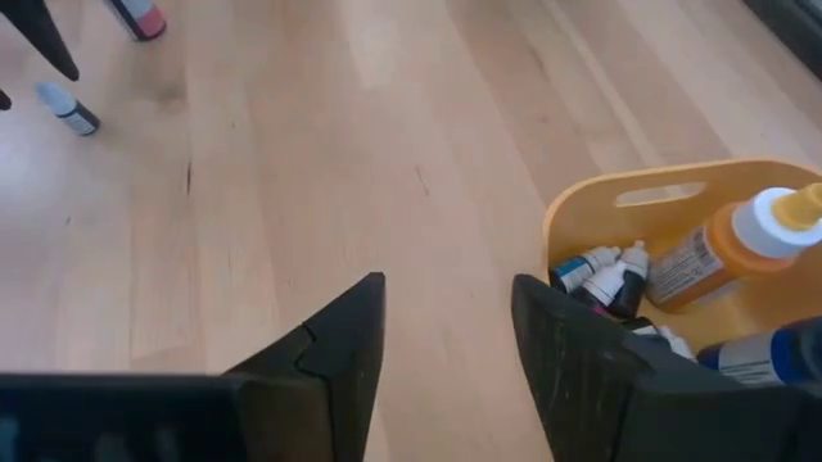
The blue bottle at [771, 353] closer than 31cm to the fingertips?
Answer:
Yep.
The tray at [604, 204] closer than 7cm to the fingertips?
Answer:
Nope.
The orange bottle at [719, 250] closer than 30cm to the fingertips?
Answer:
Yep.
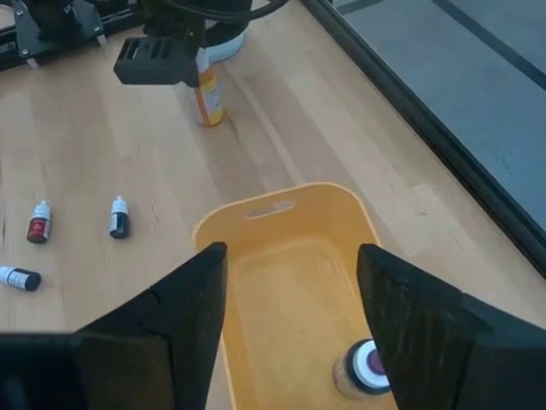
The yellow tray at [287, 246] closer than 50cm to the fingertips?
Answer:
Yep.
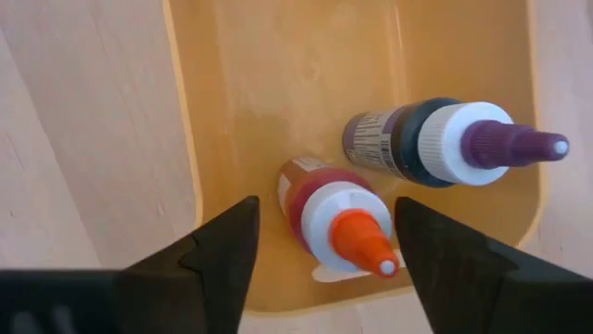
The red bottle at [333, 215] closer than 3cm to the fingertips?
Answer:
Yep.
